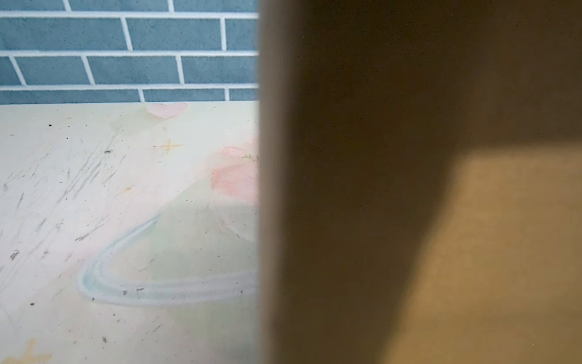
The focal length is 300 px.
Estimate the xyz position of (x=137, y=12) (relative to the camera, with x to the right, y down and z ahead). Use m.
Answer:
(-0.197, -0.198, 0.385)

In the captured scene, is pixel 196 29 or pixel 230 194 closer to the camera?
pixel 230 194

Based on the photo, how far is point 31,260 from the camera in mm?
187

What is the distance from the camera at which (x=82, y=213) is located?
0.226 m

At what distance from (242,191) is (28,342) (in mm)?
173

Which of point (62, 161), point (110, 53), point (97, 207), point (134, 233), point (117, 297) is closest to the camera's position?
point (117, 297)

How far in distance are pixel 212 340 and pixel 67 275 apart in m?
0.112

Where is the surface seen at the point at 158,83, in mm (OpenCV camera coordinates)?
(-197, -131, 434)

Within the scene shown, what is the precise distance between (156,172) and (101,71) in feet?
0.773

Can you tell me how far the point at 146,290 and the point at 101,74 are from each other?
1.182 feet

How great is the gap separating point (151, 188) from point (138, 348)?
0.471ft

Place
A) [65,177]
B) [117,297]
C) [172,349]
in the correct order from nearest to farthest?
[172,349]
[117,297]
[65,177]

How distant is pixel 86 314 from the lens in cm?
16.0

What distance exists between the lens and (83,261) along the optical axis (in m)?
0.190

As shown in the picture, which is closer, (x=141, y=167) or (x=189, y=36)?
(x=141, y=167)

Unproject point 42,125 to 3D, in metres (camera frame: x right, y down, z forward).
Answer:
(-0.297, -0.063, 0.336)

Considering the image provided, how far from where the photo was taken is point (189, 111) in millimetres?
384

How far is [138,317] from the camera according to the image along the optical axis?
161 mm

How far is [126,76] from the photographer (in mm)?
421

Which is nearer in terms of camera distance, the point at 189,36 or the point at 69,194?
the point at 69,194

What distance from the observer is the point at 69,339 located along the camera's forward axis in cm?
14.7

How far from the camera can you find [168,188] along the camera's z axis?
260mm

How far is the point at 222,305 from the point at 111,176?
17.8cm
